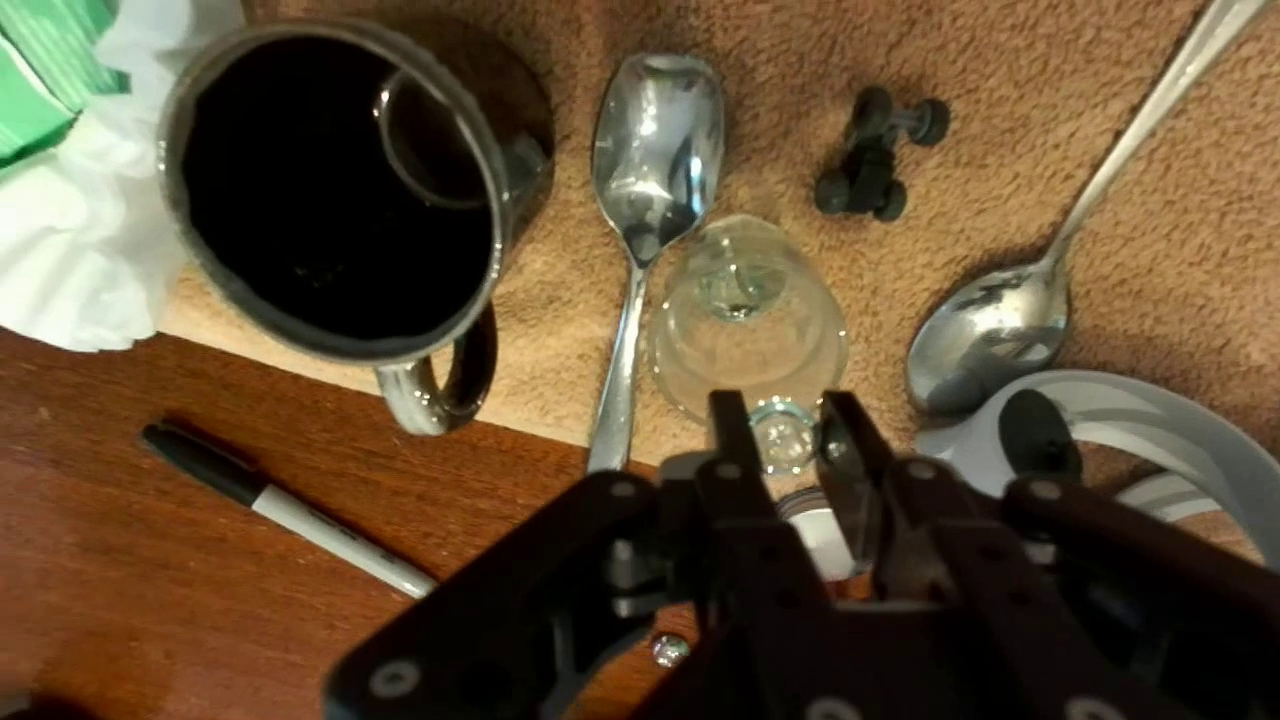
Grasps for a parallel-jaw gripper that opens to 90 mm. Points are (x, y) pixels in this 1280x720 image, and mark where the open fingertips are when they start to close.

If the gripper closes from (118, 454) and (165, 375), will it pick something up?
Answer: No

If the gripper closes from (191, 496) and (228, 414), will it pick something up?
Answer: Yes

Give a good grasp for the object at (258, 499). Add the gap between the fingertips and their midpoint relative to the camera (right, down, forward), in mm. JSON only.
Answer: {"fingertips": [[259, 532], [315, 474]], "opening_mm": 48, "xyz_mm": [-153, 60, 312]}

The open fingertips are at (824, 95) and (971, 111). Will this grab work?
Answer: Yes

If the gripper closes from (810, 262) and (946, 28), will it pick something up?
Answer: No

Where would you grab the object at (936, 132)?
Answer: [[799, 83], [981, 159]]

